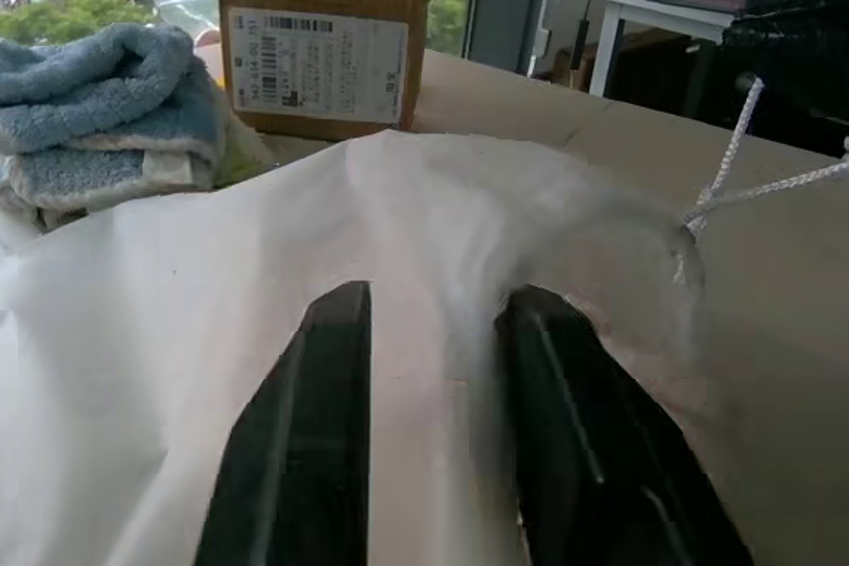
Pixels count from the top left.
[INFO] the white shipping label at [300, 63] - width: 69 mm
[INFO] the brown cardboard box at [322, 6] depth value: 384 mm
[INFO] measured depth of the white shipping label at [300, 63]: 404 mm
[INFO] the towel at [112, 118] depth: 297 mm
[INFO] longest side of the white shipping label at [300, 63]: 121 mm
